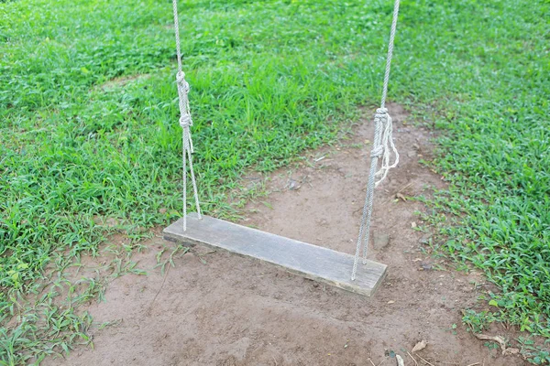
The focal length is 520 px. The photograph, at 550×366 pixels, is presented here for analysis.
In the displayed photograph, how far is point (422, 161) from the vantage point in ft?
13.4

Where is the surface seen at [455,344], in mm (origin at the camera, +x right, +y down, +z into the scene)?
(903, 811, 2615)

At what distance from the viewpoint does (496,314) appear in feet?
8.93

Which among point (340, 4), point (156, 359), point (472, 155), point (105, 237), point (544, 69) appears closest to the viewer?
point (156, 359)

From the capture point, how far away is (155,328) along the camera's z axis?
8.95 ft

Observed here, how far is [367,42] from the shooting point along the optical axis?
6.00 m

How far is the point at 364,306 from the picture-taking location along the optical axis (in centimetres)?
289

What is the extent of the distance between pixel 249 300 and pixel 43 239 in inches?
53.8

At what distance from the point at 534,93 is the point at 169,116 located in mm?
3336

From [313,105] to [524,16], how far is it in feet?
12.9

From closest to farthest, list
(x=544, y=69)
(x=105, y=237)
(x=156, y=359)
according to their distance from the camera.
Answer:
(x=156, y=359)
(x=105, y=237)
(x=544, y=69)

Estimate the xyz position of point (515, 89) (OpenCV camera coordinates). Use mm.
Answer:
(2290, -894, 4965)

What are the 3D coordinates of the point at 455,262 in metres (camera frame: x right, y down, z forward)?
(1.07, 0.47, 3.11)

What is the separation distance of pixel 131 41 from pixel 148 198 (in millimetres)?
2774

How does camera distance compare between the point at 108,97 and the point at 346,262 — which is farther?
the point at 108,97

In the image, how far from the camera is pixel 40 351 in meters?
2.58

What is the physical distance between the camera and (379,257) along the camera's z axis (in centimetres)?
321

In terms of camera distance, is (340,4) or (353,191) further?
(340,4)

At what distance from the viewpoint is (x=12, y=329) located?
2.69 m

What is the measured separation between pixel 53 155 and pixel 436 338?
2820mm

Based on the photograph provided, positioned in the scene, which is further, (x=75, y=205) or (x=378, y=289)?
(x=75, y=205)

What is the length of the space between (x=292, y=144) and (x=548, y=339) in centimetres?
232

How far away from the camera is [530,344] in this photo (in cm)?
256
